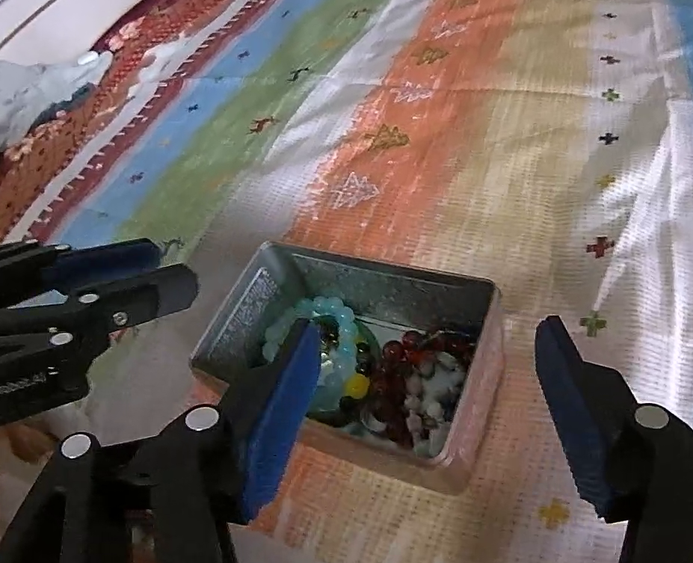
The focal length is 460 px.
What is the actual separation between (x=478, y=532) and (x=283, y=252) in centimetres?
18.6

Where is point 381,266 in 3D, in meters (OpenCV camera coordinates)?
(0.018, -0.008, 0.235)

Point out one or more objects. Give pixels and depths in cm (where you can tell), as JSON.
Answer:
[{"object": "pale blue bead bracelet", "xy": [343, 312]}, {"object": "striped cloth", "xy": [512, 149], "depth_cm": 33.9}]

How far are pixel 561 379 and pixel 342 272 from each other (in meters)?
0.176

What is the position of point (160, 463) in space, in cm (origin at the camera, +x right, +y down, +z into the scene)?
(-3.4, 3.3, 7.3)

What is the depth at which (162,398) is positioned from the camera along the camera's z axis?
30.1cm

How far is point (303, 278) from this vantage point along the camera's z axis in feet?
0.936

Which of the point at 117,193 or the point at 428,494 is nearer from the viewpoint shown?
the point at 428,494

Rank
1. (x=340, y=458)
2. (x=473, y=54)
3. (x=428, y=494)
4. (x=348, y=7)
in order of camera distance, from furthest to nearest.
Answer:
1. (x=348, y=7)
2. (x=473, y=54)
3. (x=340, y=458)
4. (x=428, y=494)

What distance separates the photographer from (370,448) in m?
0.180

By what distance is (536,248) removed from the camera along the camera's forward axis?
0.287 meters

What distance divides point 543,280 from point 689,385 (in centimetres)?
11.5

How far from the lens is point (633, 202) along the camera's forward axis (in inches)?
10.80

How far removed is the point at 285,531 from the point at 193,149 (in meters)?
0.385

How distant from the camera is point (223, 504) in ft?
0.236

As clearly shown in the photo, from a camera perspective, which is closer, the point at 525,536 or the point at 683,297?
the point at 525,536

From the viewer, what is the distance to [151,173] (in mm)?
467

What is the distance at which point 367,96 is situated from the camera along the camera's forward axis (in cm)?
43.1
